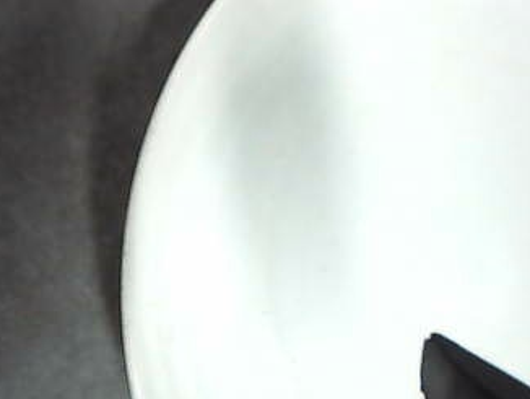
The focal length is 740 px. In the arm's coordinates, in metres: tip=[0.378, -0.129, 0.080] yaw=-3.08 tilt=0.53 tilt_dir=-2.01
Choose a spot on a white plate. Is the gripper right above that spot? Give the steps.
White plate: at (415, 197)
Where the gripper would land: (146, 338)
Offset right in the picture ~ 0.076 m
Offset up in the picture ~ 0.032 m
Picture right, in the arm's axes = (cos(yaw), sin(yaw)) = (cos(-3.08), sin(-3.08)) = (-0.998, -0.062)
Picture up, in the arm's axes = (-sin(yaw), cos(yaw)) = (0.062, -0.998)
Move = offset right * picture right + offset up * picture up = 0.076 * (-0.998, -0.062) + 0.032 * (0.062, -0.998) = (-0.074, -0.037) m
Goal = tip + move = (0.378, -0.129) + (-0.074, -0.037) = (0.304, -0.166) m
Length of the move = sqrt((-0.074)**2 + (-0.037)**2) = 0.083 m
Lined up (within 0.02 m)? 0.083 >= 0.02, so no
